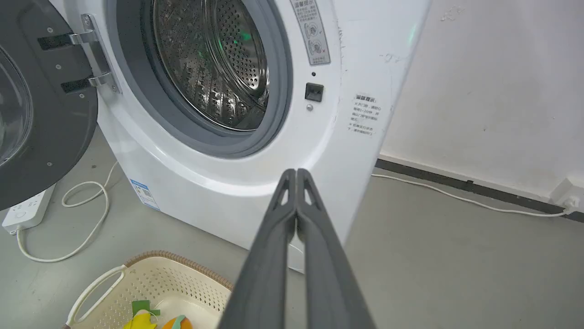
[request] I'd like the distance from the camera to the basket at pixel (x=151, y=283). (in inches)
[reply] ~18.8 inches
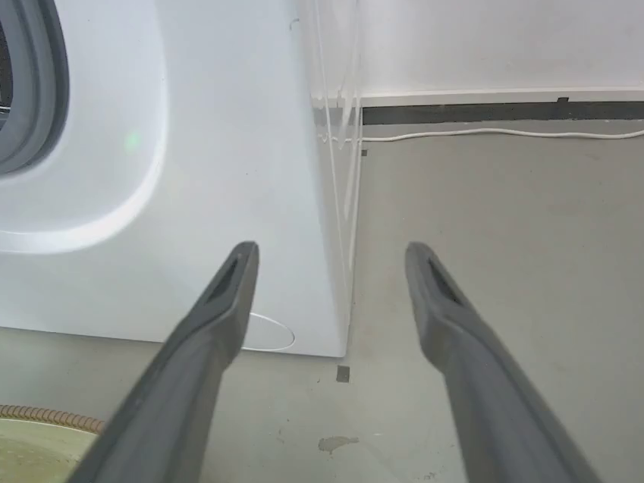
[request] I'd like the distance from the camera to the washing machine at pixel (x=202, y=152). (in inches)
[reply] ~8.9 inches
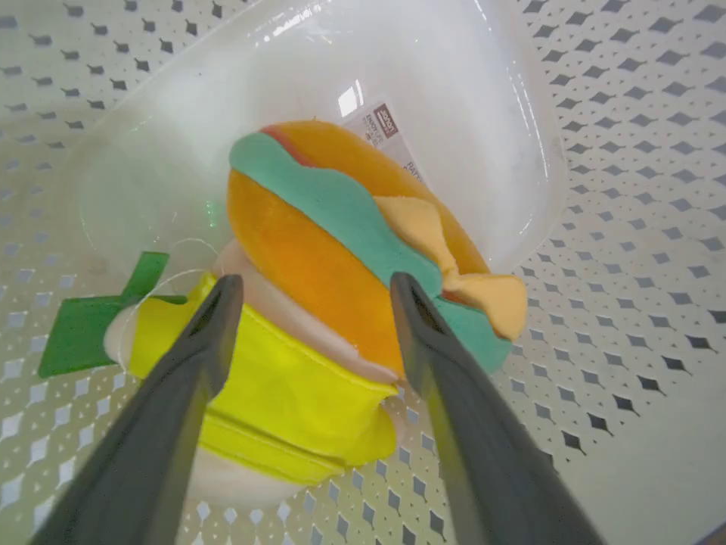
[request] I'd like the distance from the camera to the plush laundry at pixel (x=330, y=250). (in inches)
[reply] ~4.7 inches
